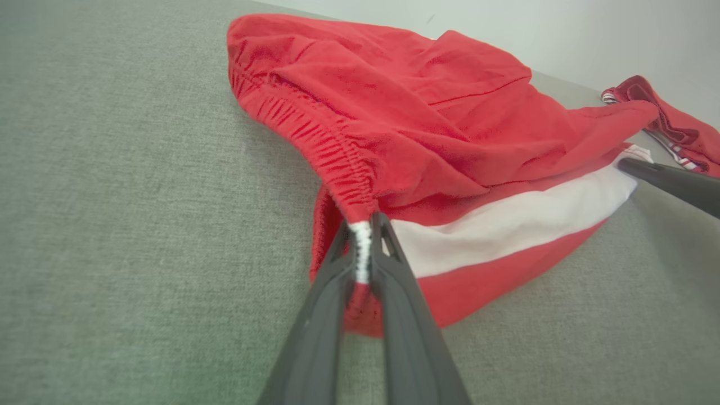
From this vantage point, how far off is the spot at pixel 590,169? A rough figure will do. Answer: 206 mm.
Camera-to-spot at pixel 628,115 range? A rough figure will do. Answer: 222 mm.
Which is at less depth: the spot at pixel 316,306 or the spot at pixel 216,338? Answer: The spot at pixel 316,306.
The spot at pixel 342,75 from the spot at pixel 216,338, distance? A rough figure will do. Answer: 133 mm.
